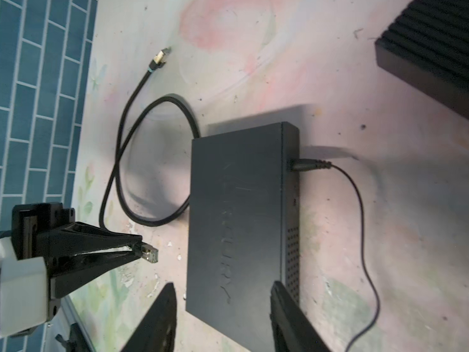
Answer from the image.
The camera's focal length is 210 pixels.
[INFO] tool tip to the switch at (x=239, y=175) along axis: 95 millimeters.
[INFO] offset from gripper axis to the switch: Right 18 millimeters, up 4 millimeters.
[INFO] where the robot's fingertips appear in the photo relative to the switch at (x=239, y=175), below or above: Below.
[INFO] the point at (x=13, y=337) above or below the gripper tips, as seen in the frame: Below.
